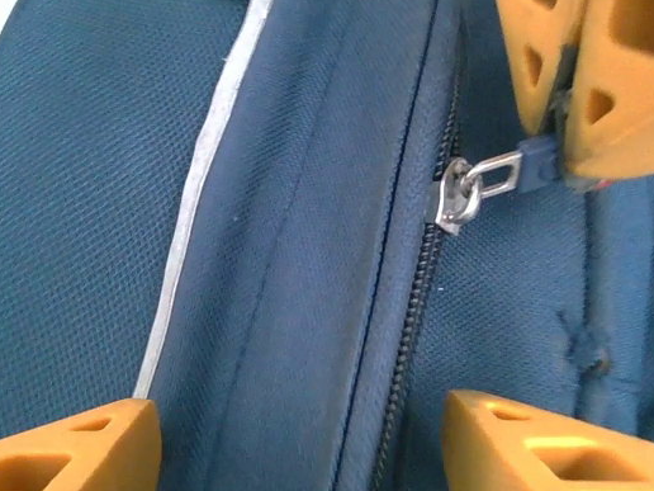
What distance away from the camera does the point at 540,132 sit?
8.3cm

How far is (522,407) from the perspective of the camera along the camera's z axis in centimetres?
8.3

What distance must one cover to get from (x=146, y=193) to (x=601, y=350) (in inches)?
3.94

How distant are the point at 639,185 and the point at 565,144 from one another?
42 millimetres

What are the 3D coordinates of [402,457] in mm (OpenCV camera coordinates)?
(15, 41, 99)

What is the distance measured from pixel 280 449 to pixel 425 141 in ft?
0.199

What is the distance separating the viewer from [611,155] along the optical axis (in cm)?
7.2

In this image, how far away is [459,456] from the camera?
87 mm

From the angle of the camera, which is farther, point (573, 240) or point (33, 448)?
point (573, 240)

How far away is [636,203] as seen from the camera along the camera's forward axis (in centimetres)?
10.8

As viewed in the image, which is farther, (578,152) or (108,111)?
(108,111)

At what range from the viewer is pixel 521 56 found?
0.266 feet

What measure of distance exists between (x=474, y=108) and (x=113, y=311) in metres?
0.091

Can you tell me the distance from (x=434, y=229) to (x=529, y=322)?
0.031 metres

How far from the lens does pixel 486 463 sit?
0.076 metres

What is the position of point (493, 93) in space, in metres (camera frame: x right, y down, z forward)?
(0.036, -0.033, 0.110)

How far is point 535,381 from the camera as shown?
0.099 metres

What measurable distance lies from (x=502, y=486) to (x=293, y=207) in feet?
0.197

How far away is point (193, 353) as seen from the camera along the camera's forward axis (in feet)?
0.324

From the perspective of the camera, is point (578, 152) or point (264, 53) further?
point (264, 53)

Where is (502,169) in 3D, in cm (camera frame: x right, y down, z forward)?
(3.0, -1.3, 8.8)
